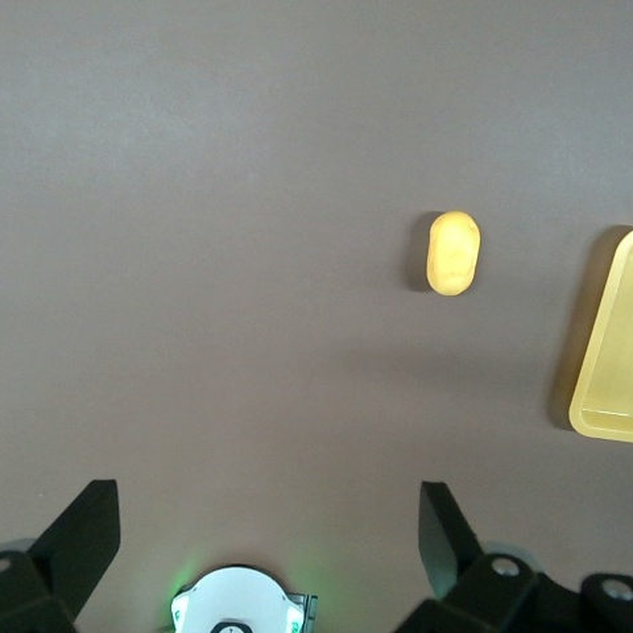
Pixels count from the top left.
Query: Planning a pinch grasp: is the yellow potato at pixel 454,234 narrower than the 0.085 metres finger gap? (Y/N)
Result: Y
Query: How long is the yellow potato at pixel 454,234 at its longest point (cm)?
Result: 9.1 centimetres
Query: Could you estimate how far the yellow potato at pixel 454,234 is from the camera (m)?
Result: 0.538 metres
